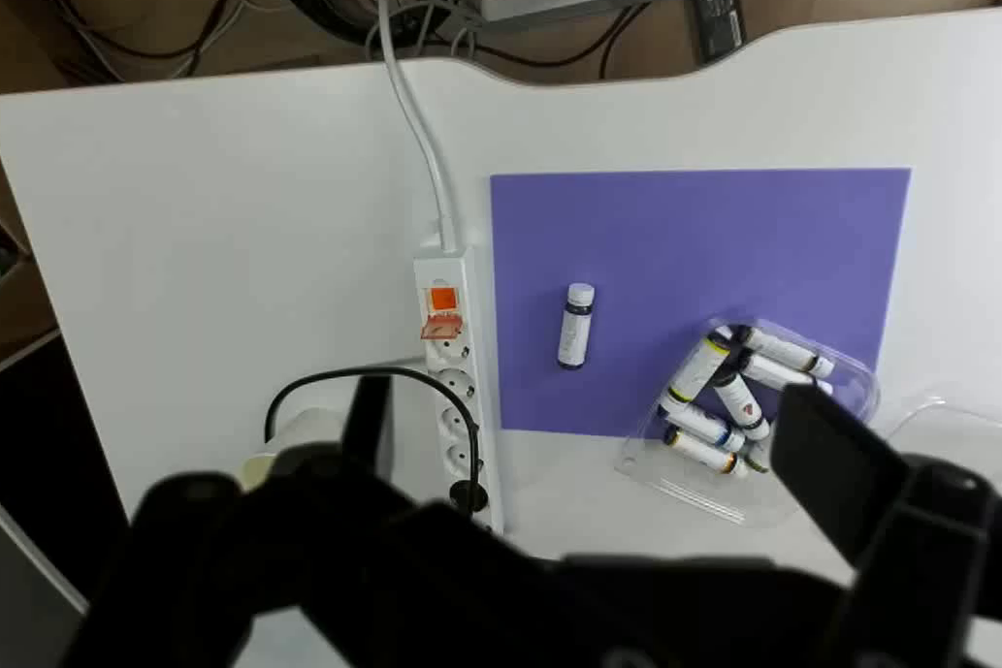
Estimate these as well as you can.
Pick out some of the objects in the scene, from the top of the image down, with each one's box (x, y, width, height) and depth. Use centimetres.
- purple sheet: [492, 169, 418, 267]; 58.0 cm
- white power strip: [414, 248, 90, 284]; 62.5 cm
- small white vial: [558, 283, 37, 86]; 62.2 cm
- clear plastic container: [615, 316, 265, 210]; 67.5 cm
- small white vial: [739, 327, 96, 51]; 59.4 cm
- small white vial: [667, 331, 63, 72]; 58.4 cm
- small white vial: [711, 369, 59, 71]; 61.4 cm
- small white vial: [660, 395, 86, 57]; 63.6 cm
- small white vial: [663, 426, 85, 51]; 64.9 cm

